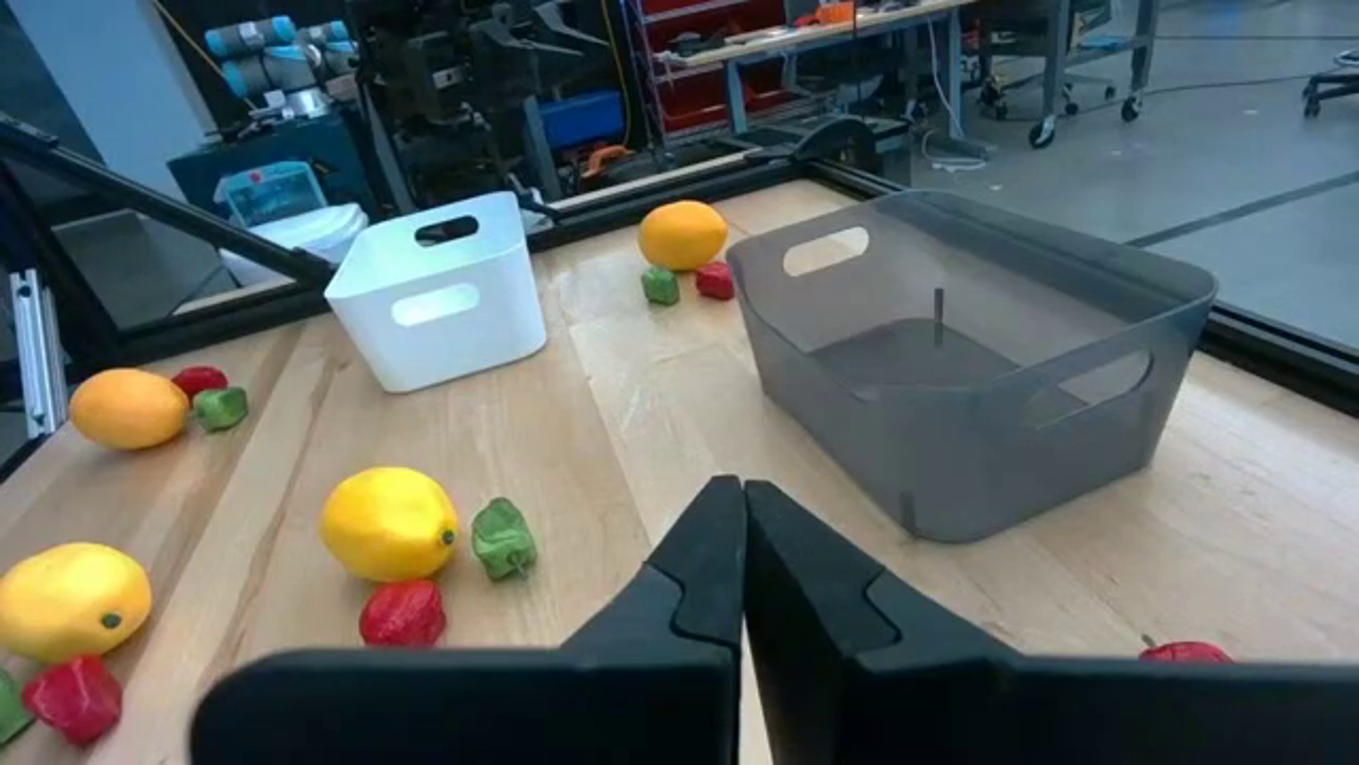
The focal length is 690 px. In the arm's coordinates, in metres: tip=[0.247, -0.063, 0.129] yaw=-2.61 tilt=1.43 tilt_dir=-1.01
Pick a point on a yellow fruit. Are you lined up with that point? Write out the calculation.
Yellow fruit: at (389, 517)
Where the gripper would land if lowered vertically: below the image
Error right in the image ≈ -0.164 m
Error up in the image ≈ 0.150 m
Image right, in the arm's axes = (cos(yaw), sin(yaw)) = (cos(-2.61), sin(-2.61)) = (-0.862, -0.507)
Image up, in the arm's axes = (-sin(yaw), cos(yaw)) = (0.507, -0.862)
Move = error right × image right + error up × image up = -0.164 × (-0.862, -0.507) + 0.150 × (0.507, -0.862) = (0.217, -0.046) m
New position = tip + move = (0.247, -0.063) + (0.217, -0.046) = (0.464, -0.109) m
Distance to move = √(0.217² + (-0.046)²) = 0.222 m
Lined up (within 0.02 m)? 0.222 ≥ 0.02, so no
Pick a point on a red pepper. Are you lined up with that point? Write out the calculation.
Red pepper: at (73, 693)
Where the gripper would land if lowered vertically: below the image
Error right in the image ≈ -0.287 m
Error up in the image ≈ 0.094 m
Image right, in the arm's axes = (cos(yaw), sin(yaw)) = (cos(-2.61), sin(-2.61)) = (-0.862, -0.507)
Image up, in the arm's axes = (-sin(yaw), cos(yaw)) = (0.507, -0.862)
Move = error right × image right + error up × image up = -0.287 × (-0.862, -0.507) + 0.094 × (0.507, -0.862) = (0.295, 0.064) m
New position = tip + move = (0.247, -0.063) + (0.295, 0.064) = (0.542, 0.001) m
Distance to move = √(0.295² + 0.064²) = 0.302 m
Lined up (within 0.02 m)? 0.302 ≥ 0.02, so no
